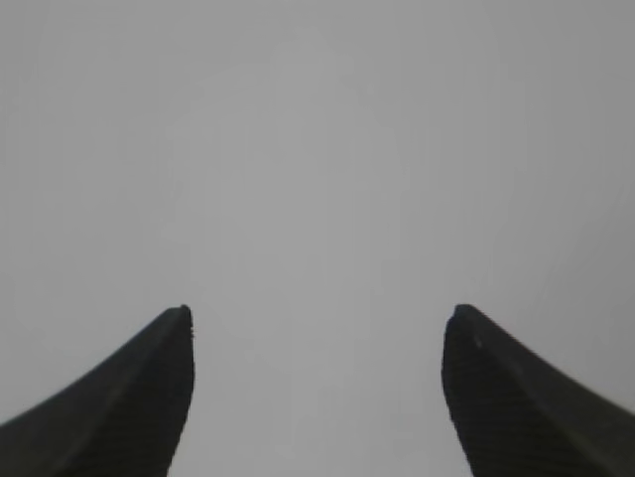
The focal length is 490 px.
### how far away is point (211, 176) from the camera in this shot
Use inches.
18.3

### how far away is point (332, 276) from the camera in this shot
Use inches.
18.8

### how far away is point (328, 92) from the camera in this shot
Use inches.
17.8

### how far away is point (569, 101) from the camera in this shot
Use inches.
17.4

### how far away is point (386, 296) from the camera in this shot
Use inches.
18.8

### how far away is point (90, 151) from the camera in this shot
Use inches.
18.2

